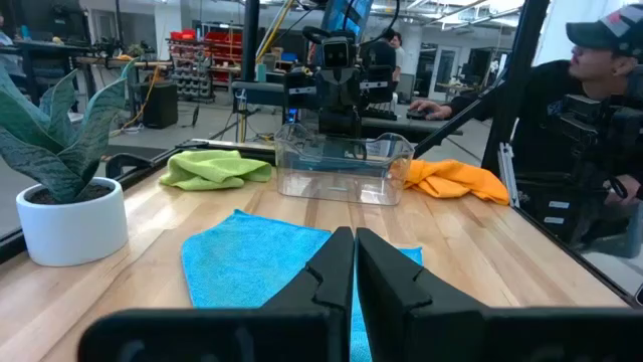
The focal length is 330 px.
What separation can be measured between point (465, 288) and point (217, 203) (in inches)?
11.85

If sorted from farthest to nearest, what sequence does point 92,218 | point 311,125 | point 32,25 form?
point 32,25 → point 311,125 → point 92,218

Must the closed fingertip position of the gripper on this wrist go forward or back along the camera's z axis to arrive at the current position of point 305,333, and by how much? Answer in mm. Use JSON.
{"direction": "back", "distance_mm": 74}

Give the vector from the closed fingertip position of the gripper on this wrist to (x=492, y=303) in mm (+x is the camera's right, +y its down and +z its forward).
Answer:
(146, 92, 190)

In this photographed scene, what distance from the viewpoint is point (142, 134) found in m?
2.732

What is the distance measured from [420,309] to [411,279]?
12 millimetres

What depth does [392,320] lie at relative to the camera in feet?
0.218

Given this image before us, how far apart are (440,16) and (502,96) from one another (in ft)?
9.890

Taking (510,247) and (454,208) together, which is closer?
(510,247)

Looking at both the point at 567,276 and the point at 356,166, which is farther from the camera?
the point at 356,166

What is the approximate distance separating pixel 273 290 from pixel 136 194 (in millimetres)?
245

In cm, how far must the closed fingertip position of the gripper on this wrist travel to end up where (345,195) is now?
37.1

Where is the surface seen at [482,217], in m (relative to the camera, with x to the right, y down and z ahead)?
(0.216, 0.046, 0.441)

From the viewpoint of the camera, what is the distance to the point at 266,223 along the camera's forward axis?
38.3cm

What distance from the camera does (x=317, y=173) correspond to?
0.494 metres

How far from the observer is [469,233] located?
15.81 inches

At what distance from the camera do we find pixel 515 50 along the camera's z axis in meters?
0.638

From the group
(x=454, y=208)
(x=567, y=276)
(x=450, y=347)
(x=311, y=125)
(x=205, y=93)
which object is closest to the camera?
(x=450, y=347)

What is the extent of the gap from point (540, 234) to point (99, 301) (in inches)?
19.27

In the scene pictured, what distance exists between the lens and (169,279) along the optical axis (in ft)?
0.957

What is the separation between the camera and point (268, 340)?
0.035m

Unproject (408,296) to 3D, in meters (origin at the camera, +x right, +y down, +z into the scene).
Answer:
(0.016, 0.021, 0.062)

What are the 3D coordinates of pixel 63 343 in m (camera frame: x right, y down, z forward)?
(-0.185, 0.113, 0.229)

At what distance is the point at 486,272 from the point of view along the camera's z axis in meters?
0.340

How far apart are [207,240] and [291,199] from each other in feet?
0.436

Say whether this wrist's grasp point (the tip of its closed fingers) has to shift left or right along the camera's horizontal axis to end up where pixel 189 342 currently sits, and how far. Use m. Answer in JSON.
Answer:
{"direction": "left", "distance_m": 0.025}

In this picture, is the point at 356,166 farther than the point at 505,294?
Yes
